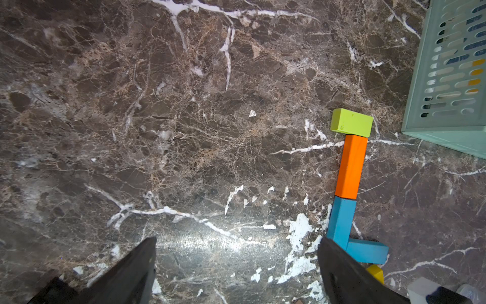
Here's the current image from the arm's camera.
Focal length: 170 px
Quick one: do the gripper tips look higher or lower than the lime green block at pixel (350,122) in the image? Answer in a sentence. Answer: In the image, the gripper tips appear lower than the lime green block at pixel (350,122).
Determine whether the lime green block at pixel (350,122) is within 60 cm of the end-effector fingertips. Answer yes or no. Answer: Yes.
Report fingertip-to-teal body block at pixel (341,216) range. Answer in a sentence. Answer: The straight-line distance between the gripper tips and the teal body block at pixel (341,216) is 23 cm.
